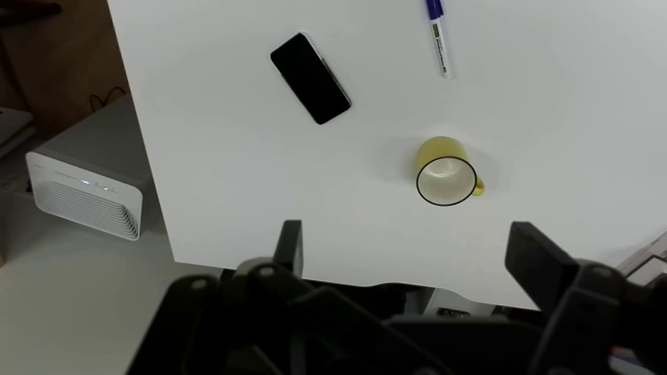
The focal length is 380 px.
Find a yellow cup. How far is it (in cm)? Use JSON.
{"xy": [448, 178], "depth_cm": 68.9}
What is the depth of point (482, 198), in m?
0.74
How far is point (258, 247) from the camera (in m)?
0.88
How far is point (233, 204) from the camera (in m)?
0.82
